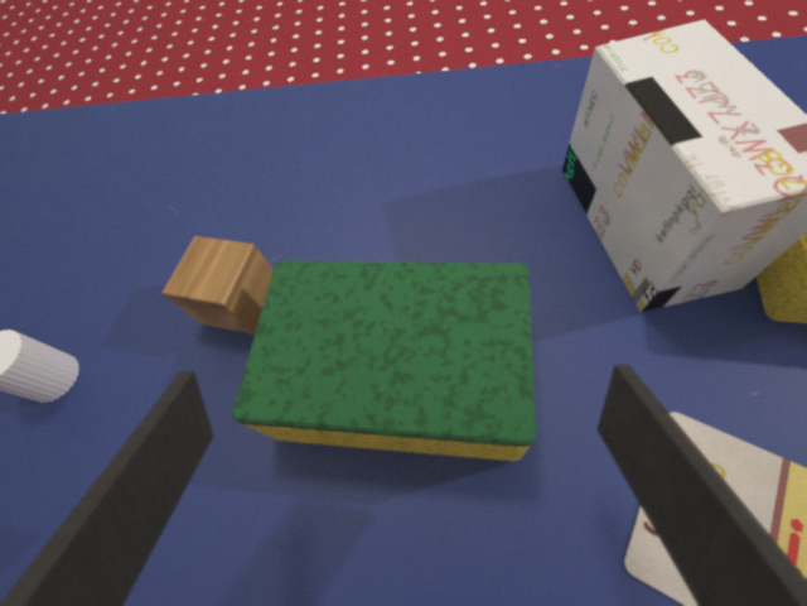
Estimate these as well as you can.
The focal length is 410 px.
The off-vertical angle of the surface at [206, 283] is 90°.
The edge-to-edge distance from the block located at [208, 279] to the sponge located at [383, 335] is 1.7 centimetres.
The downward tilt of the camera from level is 61°.
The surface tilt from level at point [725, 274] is 90°.
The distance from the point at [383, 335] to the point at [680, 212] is 9.8 centimetres.
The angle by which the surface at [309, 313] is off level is 0°.
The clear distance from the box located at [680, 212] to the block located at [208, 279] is 14.2 centimetres.
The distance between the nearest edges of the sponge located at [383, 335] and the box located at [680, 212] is 4.5 centimetres.
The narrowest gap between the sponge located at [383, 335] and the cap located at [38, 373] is 9.7 centimetres.
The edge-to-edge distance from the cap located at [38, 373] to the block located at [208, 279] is 5.6 centimetres.
